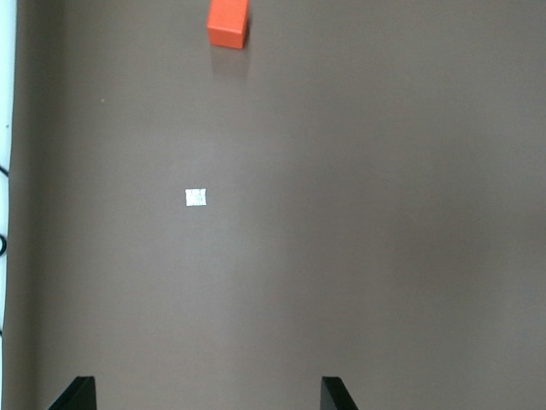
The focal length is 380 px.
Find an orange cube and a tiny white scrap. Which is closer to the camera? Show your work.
Orange cube: at (228, 23), depth ≈ 50.7 cm
Tiny white scrap: at (196, 196), depth ≈ 56.8 cm
Comparison: 50.7 < 56.8
Closer: orange cube
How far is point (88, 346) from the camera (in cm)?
57.9
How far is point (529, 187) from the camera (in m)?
0.56
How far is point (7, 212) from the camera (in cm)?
57.4
